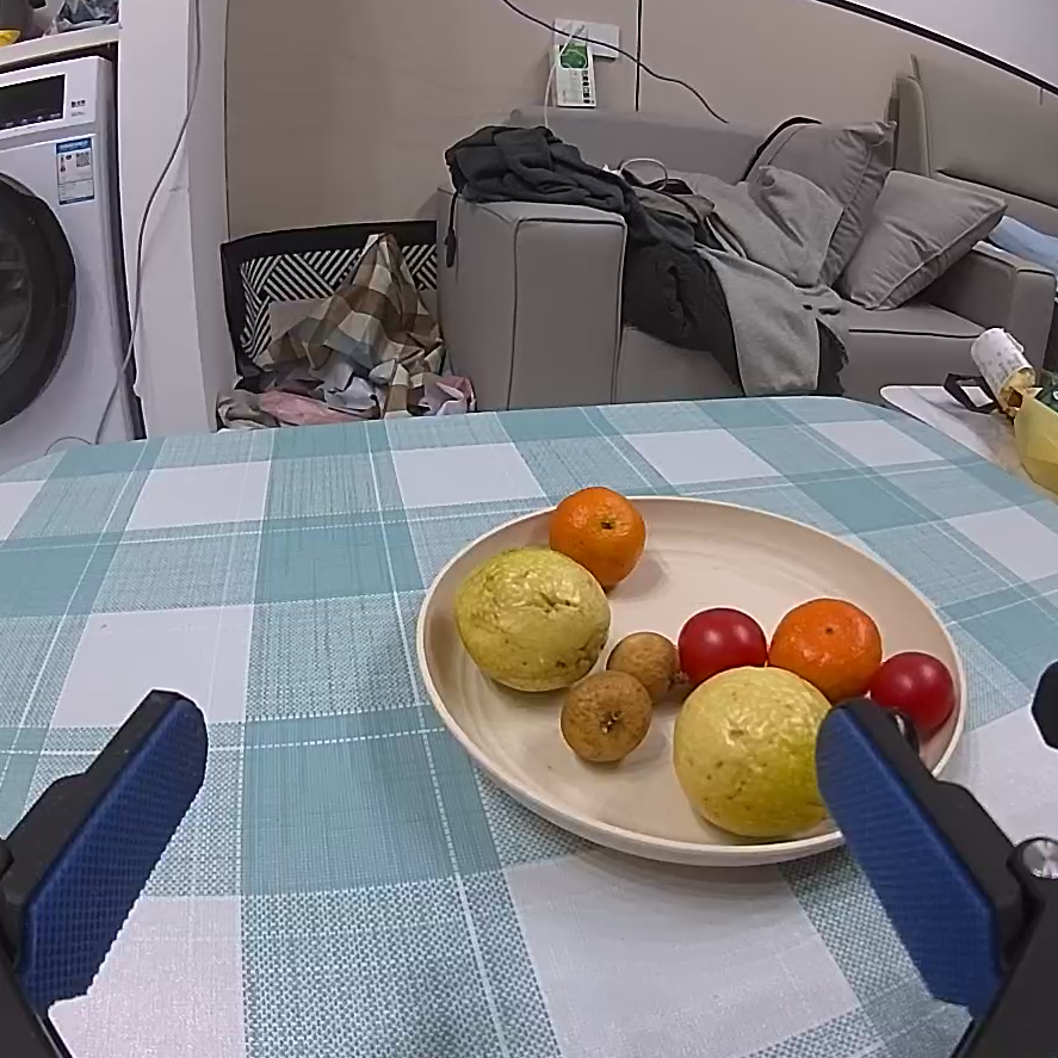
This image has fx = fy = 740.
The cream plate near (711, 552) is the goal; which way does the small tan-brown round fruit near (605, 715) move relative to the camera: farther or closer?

farther

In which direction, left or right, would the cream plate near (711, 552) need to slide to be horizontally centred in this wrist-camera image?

left

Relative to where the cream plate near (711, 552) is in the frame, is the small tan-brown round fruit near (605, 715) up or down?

down

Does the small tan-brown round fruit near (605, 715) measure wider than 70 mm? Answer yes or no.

no

